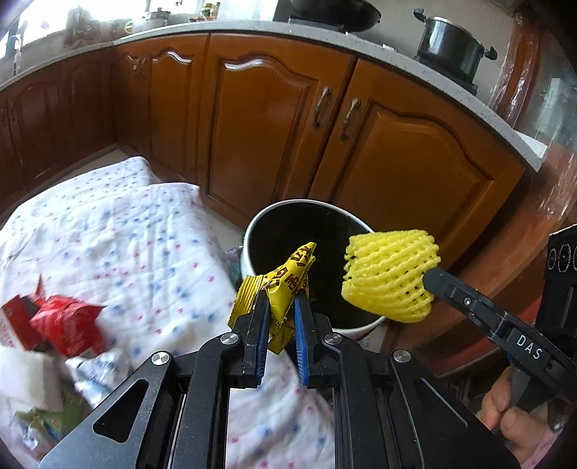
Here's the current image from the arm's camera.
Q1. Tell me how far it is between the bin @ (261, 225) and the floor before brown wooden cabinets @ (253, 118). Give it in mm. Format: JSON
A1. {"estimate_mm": 437}

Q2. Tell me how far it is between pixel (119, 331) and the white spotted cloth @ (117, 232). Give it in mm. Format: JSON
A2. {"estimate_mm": 136}

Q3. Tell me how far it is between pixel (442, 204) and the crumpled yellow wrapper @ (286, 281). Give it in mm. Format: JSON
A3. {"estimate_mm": 501}

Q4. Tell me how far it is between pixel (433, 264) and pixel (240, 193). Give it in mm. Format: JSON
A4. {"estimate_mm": 711}

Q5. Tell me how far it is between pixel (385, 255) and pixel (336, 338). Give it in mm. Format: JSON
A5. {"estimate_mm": 105}

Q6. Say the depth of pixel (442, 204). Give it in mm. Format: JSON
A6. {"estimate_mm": 445}

